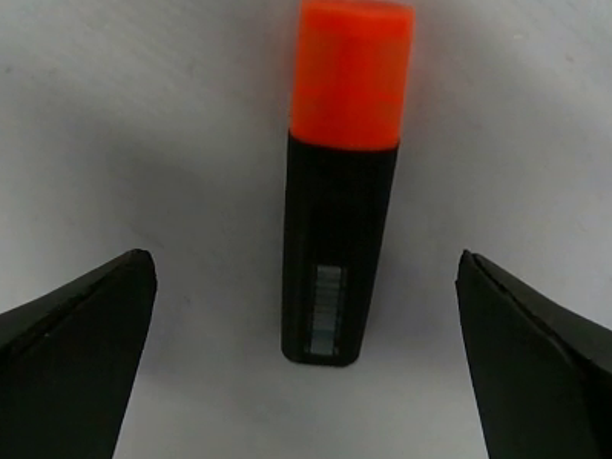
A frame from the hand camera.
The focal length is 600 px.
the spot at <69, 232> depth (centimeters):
17.5
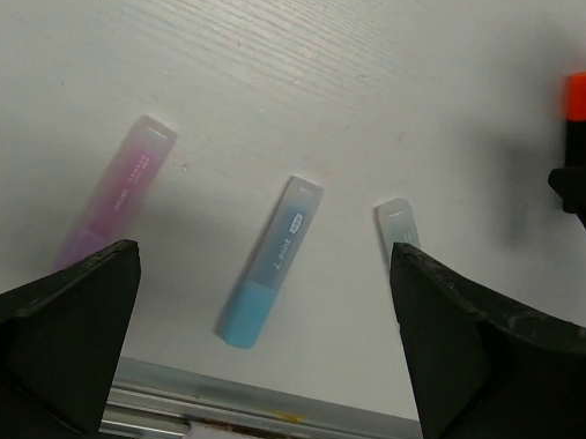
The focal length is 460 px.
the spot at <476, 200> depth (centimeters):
33.5
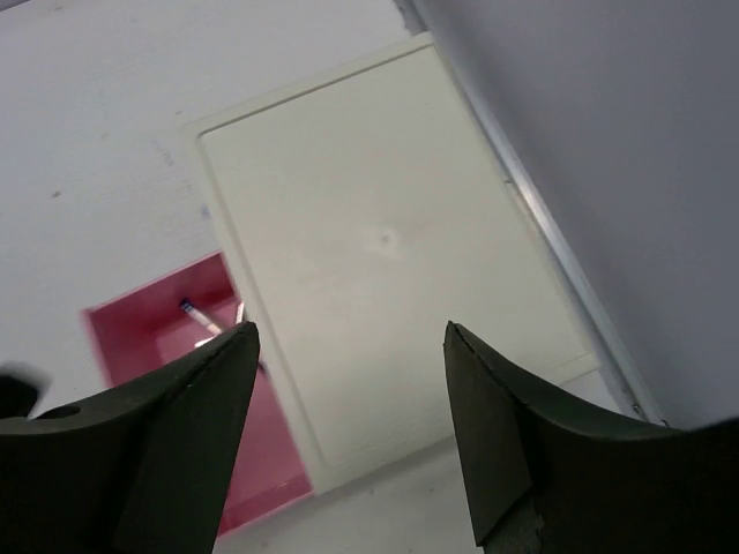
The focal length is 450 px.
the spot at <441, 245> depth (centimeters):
26.0
